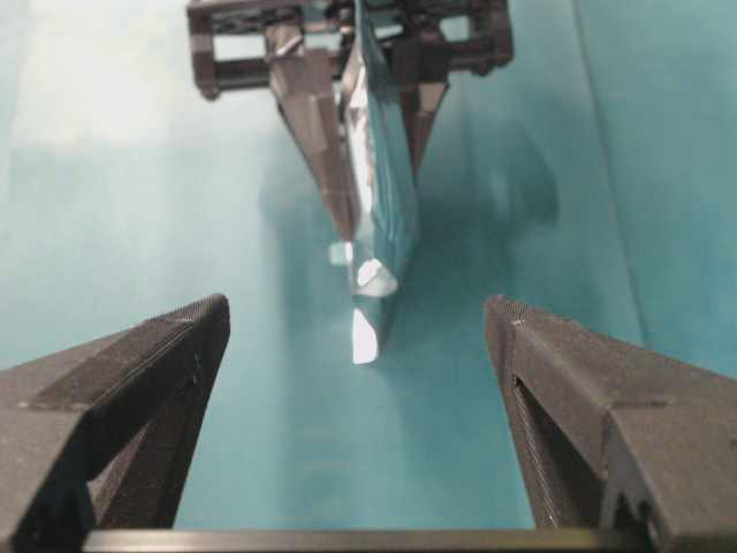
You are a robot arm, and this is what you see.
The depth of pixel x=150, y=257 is 0.40 m.
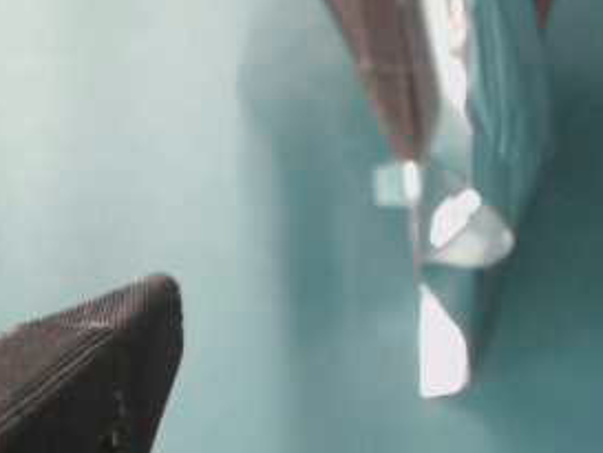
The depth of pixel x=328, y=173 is 0.40 m.
